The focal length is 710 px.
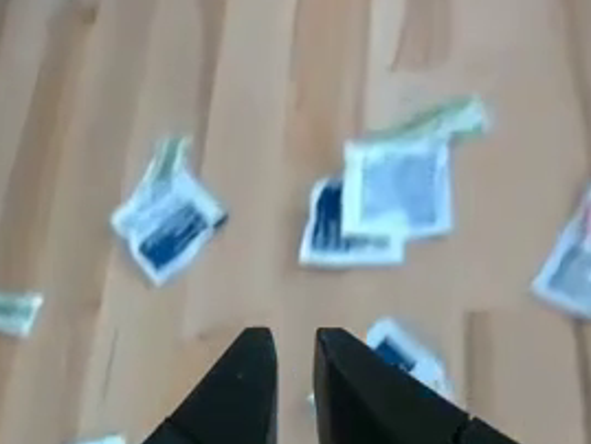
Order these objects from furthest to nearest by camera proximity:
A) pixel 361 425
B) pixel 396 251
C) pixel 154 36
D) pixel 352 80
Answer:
pixel 154 36 > pixel 352 80 > pixel 396 251 > pixel 361 425

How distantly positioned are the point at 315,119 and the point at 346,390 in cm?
30.1

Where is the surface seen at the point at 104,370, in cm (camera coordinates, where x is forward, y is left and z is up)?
(35.9, 9.9, -7.7)

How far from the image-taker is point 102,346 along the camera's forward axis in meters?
0.365

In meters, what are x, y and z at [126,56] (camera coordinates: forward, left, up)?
(0.434, 0.104, 0.101)

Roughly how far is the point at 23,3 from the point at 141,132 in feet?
0.523

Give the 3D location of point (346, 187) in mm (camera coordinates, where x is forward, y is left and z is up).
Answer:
(349, -23, 16)

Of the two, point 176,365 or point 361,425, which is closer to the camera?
point 361,425

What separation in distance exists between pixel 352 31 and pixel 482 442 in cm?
34.8

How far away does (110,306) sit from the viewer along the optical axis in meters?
0.371

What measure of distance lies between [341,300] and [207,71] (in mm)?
161

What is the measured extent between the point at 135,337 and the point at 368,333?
12.0 cm

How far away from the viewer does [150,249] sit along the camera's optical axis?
37.2cm

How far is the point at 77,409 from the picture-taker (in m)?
0.355

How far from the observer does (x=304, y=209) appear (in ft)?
1.183

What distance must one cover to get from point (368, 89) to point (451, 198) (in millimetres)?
77

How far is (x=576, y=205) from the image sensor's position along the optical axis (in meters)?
0.325

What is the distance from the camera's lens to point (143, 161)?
0.399m

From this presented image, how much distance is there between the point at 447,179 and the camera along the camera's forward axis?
13.51 inches

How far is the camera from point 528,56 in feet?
1.175

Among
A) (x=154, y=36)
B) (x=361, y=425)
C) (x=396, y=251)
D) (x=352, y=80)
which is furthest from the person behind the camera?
(x=154, y=36)

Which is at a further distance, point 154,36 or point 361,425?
point 154,36
